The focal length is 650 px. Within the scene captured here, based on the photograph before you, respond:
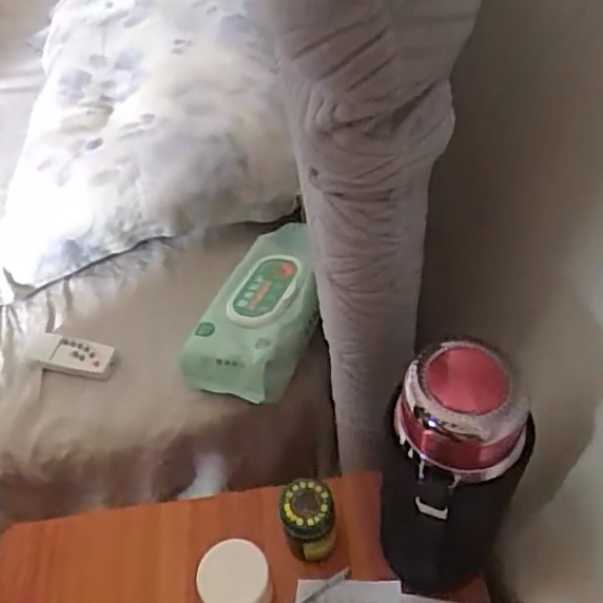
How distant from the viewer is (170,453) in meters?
0.661

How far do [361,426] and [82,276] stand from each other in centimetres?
43.6

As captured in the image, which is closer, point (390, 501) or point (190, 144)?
point (390, 501)

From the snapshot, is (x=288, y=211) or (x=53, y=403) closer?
(x=53, y=403)

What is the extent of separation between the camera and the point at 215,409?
2.177 ft

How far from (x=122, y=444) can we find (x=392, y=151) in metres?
0.448

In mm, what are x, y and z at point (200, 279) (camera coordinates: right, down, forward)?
(-124, -27, 798)

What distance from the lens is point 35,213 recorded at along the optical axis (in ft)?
2.542

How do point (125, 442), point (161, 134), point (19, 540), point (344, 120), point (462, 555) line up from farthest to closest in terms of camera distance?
point (161, 134) → point (125, 442) → point (19, 540) → point (462, 555) → point (344, 120)

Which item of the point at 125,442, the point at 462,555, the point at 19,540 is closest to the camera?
the point at 462,555

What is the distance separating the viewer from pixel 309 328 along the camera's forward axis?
0.672m

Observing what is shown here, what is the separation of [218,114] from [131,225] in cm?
17.2

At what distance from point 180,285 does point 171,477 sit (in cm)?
22.9

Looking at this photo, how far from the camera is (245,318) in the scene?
2.160ft

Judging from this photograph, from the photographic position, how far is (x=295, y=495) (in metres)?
0.491

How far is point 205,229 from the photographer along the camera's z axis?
2.674 feet

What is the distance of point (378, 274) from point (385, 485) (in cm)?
20.9

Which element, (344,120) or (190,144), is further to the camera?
(190,144)

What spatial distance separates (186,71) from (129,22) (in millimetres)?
219

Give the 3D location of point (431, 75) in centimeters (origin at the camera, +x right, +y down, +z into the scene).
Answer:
(6.4, -11.1, 31.8)

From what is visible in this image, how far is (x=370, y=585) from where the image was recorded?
0.510m

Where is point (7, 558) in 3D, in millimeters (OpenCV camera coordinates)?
(-252, 221, 560)

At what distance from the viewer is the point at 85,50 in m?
1.032
